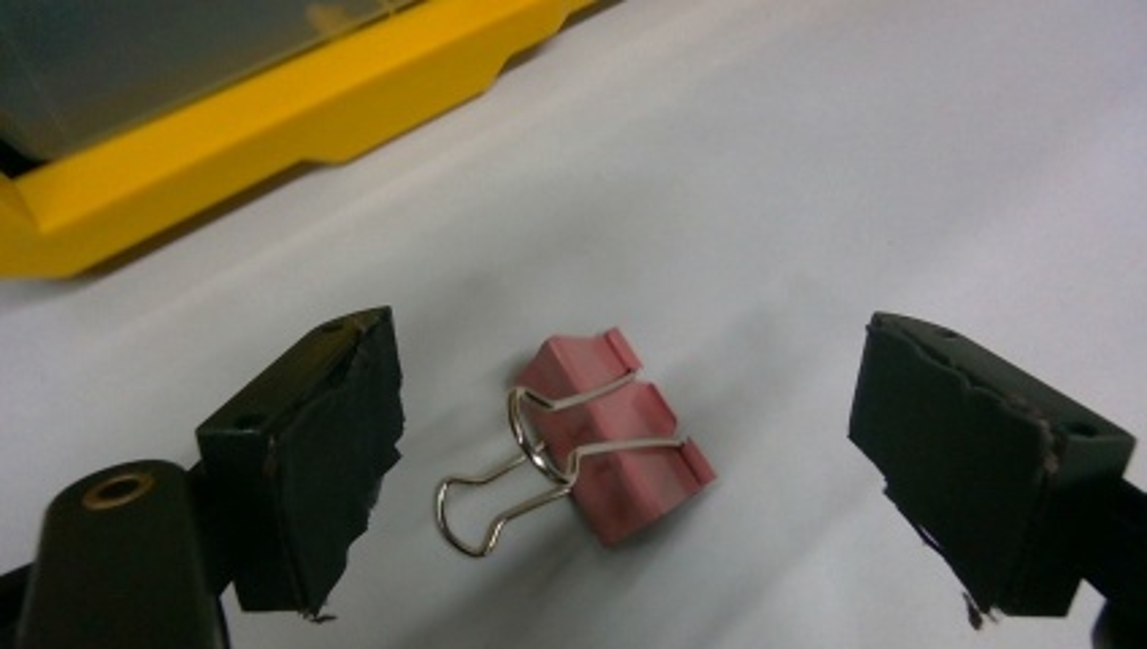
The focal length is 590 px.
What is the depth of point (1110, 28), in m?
0.211
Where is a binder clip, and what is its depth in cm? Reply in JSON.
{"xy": [607, 450], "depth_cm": 11.5}
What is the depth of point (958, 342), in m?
0.083
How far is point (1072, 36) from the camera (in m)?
0.208
